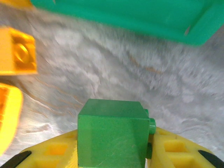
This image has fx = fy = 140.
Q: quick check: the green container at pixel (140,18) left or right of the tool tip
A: right
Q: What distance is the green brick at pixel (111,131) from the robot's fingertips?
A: 2.4 centimeters
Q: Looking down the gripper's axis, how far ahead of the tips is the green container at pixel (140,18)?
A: 2.9 centimeters
